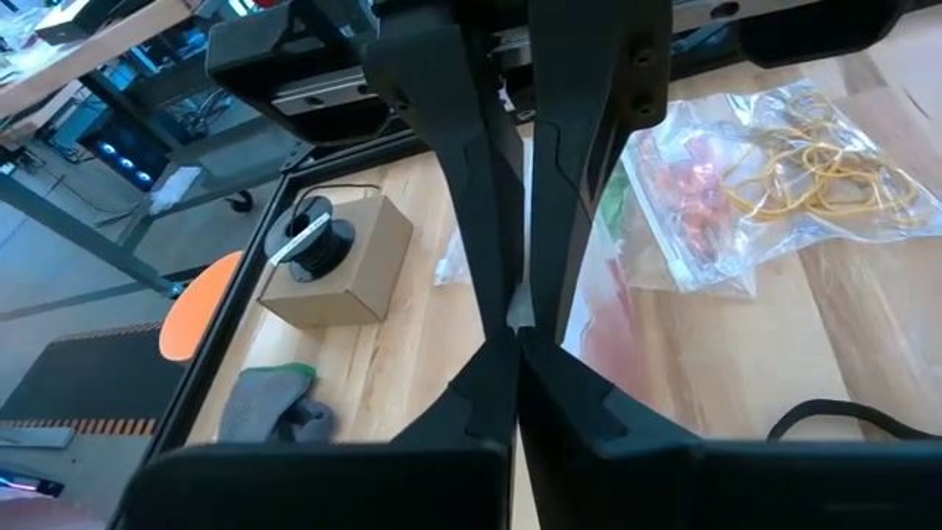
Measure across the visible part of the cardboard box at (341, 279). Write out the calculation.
Real span ≈ 13.7 cm
Edge pixels: (299, 326), (402, 215)
Span in the image = √((402 − 299)² + (326 − 215)²) = 151 px
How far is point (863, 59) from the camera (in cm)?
35.6
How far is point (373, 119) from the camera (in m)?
0.181
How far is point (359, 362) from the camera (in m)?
0.392
